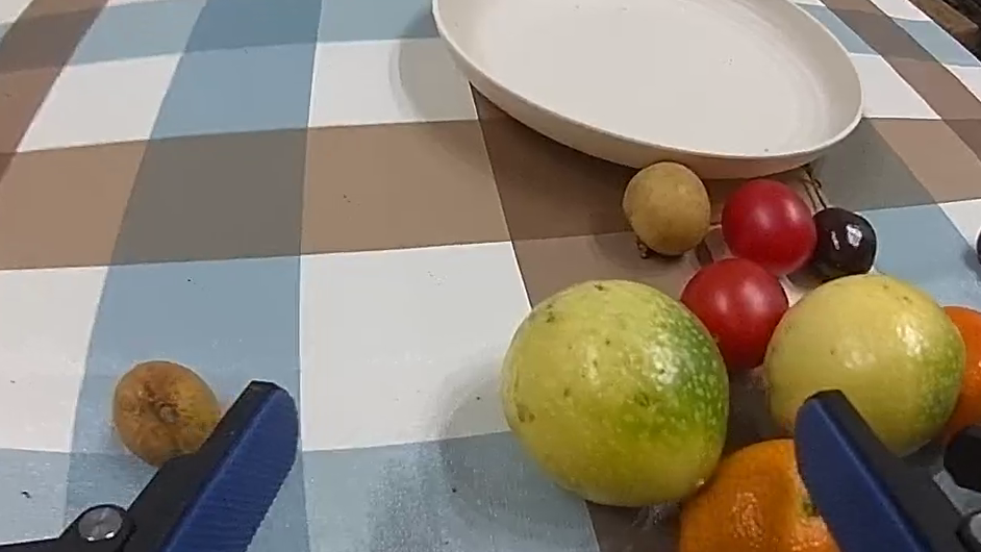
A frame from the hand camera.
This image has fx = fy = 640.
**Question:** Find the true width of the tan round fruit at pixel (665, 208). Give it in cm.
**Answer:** 3.2 cm

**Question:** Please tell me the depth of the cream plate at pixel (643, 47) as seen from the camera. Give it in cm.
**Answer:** 36.0 cm

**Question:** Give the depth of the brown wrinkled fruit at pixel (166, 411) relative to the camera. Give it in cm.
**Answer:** 13.6 cm

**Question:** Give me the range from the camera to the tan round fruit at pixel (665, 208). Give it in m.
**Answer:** 0.224 m

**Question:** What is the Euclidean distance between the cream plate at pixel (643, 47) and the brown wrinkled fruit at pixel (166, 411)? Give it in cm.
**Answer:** 30.8 cm

